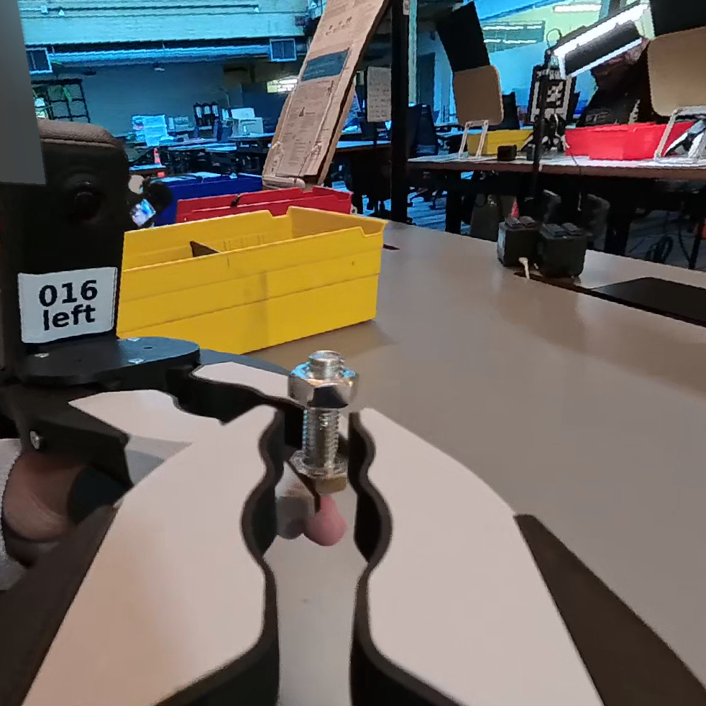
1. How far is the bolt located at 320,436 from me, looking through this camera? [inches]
Roughly 5.8 in
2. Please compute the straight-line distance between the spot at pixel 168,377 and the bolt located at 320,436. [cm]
Roughly 9.9 cm
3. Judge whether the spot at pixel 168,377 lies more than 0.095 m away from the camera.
Yes
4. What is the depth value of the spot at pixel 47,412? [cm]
Roughly 17.7 cm
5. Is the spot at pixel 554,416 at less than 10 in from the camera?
No
